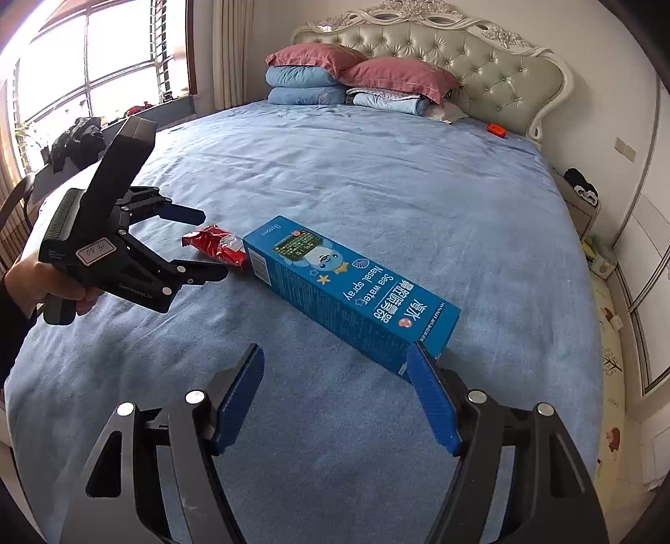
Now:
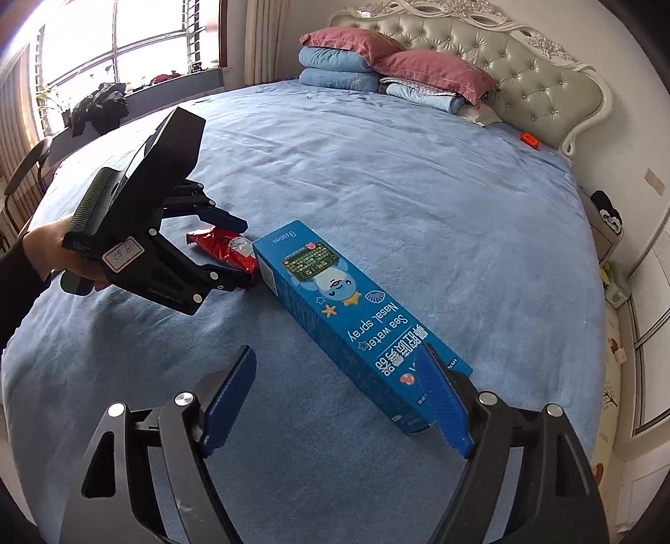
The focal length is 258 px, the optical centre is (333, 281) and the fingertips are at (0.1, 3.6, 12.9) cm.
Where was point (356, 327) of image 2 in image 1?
[350, 288]
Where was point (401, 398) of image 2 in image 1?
[404, 340]
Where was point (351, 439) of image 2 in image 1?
[363, 402]
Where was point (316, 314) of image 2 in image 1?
[312, 284]
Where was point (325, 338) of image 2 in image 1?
[323, 309]
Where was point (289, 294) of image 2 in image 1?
[283, 275]
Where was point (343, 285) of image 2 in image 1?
[331, 258]
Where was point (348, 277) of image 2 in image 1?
[334, 252]
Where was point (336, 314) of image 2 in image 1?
[329, 281]
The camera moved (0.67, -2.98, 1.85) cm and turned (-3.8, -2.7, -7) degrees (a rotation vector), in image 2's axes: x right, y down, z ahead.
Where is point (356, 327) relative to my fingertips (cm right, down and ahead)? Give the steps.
Match in image 1: (350, 288)
Lens distortion: small
Without the rotation = (350, 288) rotated by (3.8, 2.7, 7) degrees = (362, 274)
Parallax in y = 274 − 327 = -53 px
Pixels from centre = 274 − 281 = -7 px
Depth = (focal length × move down − pixels from centre × move ahead) / parallax = (258 × (-2.98) − (-7) × 1.85) / (-53) = (-768.84 − (-12.95)) / (-53) = -755.89 / (-53) = 14.3 cm
Right of the camera = (x − centre x) × depth / focal length = (356 − 333) × 14.3 / 258 = 1.3 cm
Down from the camera = (y − centre y) × depth / focal length = (327 − 281) × 14.3 / 258 = 2.5 cm
Offset = (right, down, depth) − fingertips = (1.3, 2.5, 14.3) − (0.1, 3.6, 12.9) = (1.2, -1.1, 1.4) cm
Is that point where the fingertips would close? no
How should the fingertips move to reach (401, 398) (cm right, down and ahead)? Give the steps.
Match in image 1: (404, 340)
Lens distortion: too large to triangulate
Depth ≈ 12.4 cm
Right of the camera ≈ 3.6 cm
Down from the camera ≈ 6.2 cm
Offset = (right, down, depth) − fingertips = (3.6, 6.2, 12.4) − (0.1, 3.6, 12.9) = (3.5, 2.6, -0.5) cm
Is that point where the fingertips would close? no
